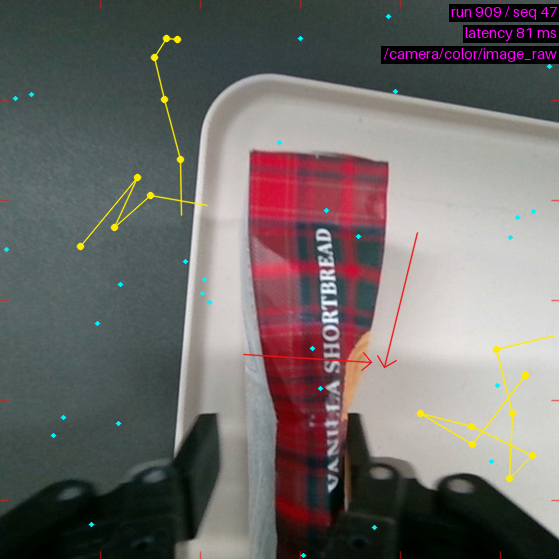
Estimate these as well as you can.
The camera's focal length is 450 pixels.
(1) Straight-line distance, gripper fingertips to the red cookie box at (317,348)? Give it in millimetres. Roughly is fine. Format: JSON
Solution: {"estimate_mm": 57}
